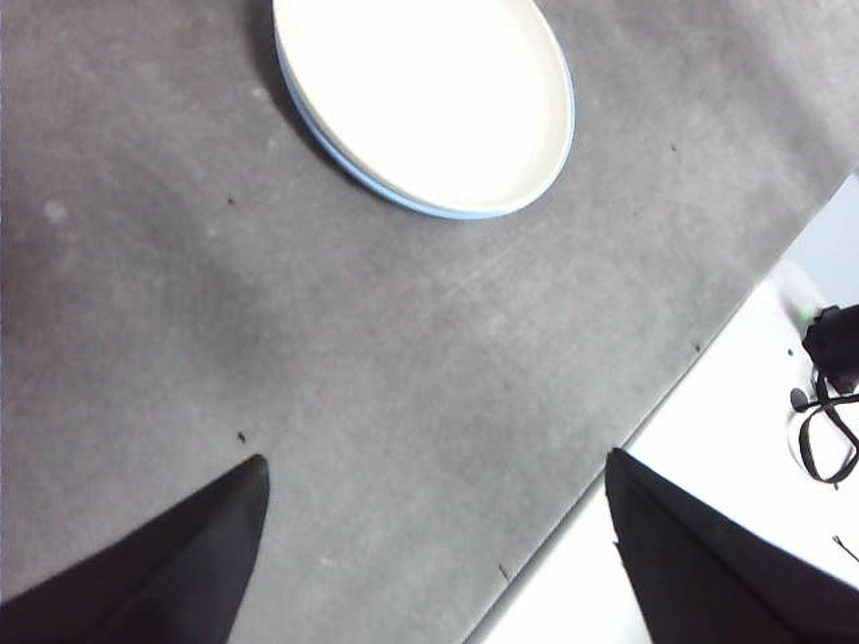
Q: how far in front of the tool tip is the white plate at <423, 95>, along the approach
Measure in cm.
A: 31.2 centimeters
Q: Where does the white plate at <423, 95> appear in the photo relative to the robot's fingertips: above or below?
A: above
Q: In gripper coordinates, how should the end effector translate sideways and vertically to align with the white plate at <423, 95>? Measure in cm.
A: left by 1.1 centimeters, up by 7.0 centimeters
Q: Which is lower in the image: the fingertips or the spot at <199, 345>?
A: the fingertips
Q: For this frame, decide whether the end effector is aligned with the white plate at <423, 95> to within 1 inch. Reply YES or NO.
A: NO
